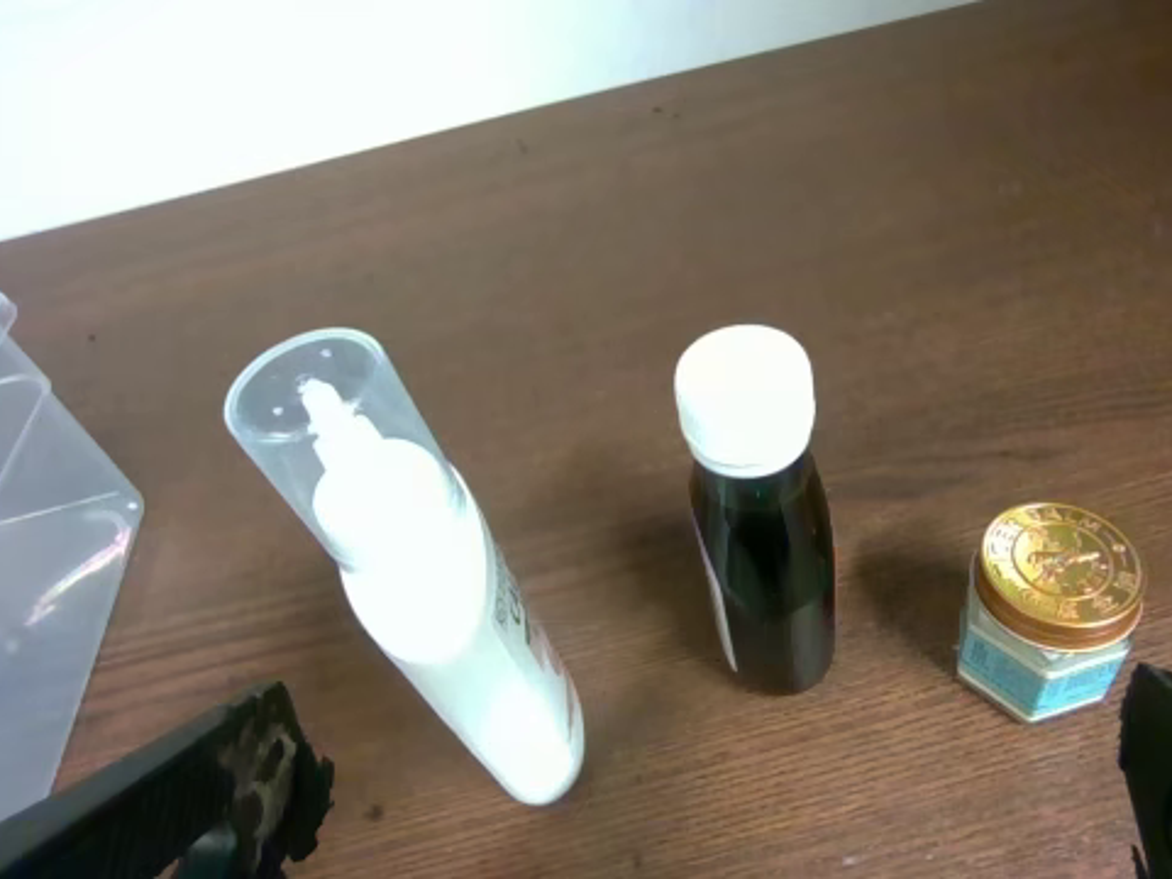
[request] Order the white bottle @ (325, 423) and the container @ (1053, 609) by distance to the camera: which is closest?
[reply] The white bottle.
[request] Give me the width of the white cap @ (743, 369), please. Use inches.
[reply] 1.1 in.
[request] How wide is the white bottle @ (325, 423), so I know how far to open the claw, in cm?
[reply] 3.0 cm.
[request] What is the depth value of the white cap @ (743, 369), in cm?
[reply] 17.2 cm.
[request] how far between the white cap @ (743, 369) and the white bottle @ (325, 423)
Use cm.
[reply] 8.4 cm.
